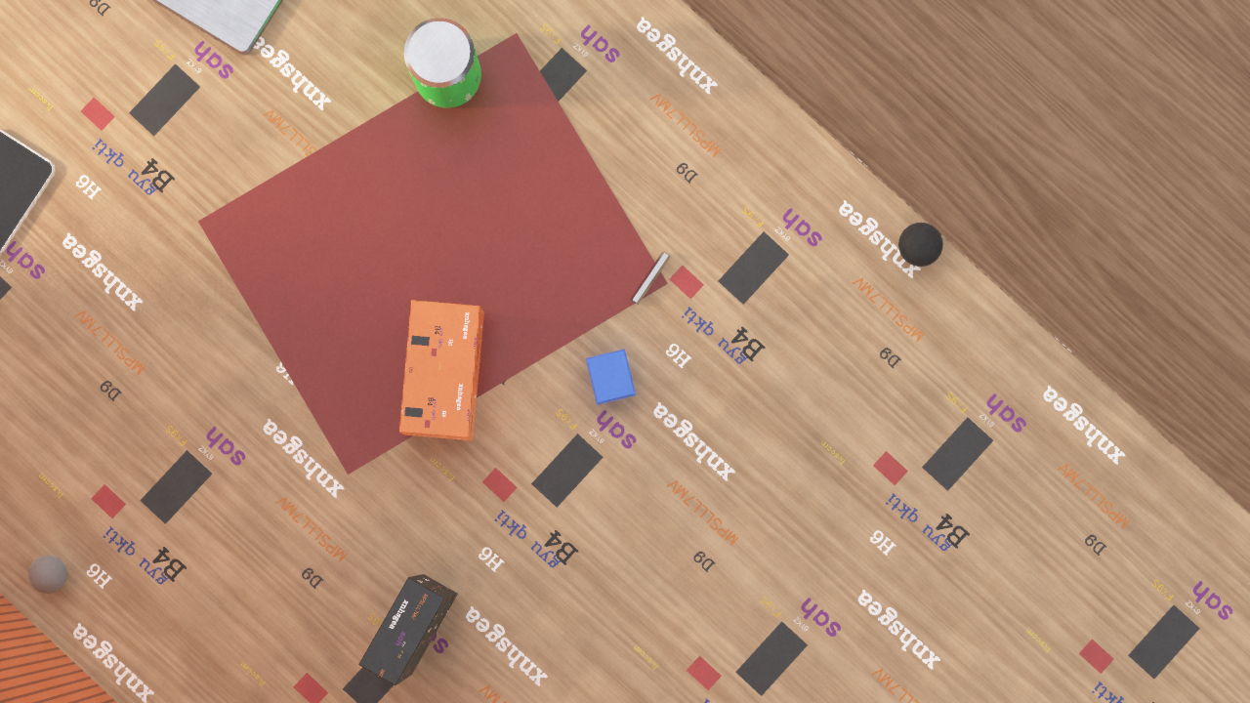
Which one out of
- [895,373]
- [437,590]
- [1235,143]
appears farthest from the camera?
[1235,143]

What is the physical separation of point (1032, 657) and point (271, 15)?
96.8 centimetres

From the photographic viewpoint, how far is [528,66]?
2.501 m

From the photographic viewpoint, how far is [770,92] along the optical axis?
8.205 feet

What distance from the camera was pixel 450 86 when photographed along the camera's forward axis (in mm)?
2384

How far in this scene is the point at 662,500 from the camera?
2472 millimetres

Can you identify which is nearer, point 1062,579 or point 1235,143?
point 1062,579

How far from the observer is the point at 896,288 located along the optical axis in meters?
2.487

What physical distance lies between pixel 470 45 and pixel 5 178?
19.11 inches

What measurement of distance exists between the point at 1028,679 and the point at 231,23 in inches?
39.45

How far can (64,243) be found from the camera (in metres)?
2.489

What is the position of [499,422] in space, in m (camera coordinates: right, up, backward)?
(-0.122, -0.069, -2.477)

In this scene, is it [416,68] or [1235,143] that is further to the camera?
[1235,143]

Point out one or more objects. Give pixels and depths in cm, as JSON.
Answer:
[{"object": "ball", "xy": [48, 574], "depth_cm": 243.0}]

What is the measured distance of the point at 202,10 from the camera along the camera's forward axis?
2.494 meters

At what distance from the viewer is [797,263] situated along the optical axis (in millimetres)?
2489

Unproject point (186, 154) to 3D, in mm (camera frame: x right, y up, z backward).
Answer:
(-429, 192, -2496)

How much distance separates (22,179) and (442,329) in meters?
0.446
